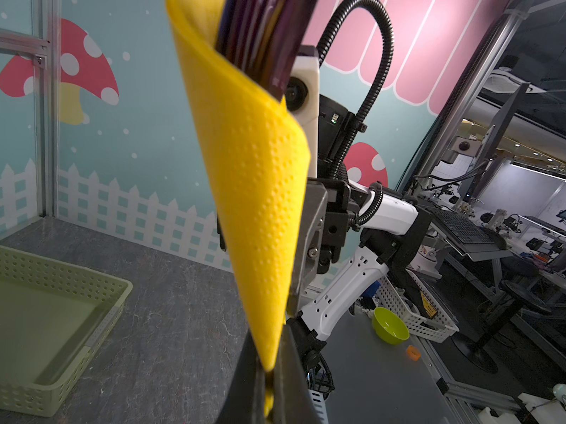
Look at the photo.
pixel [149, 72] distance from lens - 575 mm
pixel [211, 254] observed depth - 794 mm
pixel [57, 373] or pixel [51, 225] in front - pixel [57, 373]
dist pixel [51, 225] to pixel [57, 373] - 434 mm
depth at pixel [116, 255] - 644 mm
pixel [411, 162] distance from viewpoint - 704 mm
